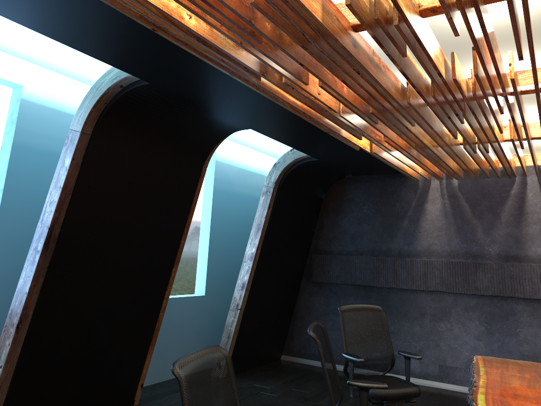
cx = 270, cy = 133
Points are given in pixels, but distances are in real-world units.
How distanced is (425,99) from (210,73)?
5.53 ft

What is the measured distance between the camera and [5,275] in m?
4.54

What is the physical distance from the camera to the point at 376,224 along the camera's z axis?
751cm

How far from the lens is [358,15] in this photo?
241 cm

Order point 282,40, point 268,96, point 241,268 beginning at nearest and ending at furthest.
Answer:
point 282,40
point 268,96
point 241,268

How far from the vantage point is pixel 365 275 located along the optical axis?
739 centimetres

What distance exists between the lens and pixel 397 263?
719cm

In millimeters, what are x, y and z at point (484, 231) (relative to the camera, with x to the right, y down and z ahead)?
(3088, 1409, 6679)

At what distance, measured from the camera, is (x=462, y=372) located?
640cm

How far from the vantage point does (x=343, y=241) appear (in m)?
7.74

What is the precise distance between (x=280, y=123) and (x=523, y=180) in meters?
3.94

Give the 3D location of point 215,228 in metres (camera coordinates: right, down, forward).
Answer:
(-0.87, 1.51, 7.41)

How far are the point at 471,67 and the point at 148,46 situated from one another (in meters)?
3.13

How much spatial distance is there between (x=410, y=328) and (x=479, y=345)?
0.94m

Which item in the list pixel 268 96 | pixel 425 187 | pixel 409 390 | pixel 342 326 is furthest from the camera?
pixel 425 187

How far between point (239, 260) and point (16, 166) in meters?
4.18

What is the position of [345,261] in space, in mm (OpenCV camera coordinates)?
(1237, 2101, 7611)

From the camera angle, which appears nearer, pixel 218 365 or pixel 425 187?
pixel 218 365

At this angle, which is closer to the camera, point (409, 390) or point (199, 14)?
point (199, 14)

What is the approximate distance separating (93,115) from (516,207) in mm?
5733

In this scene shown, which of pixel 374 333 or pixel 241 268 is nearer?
pixel 374 333

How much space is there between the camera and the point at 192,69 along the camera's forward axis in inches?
140

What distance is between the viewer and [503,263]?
645cm
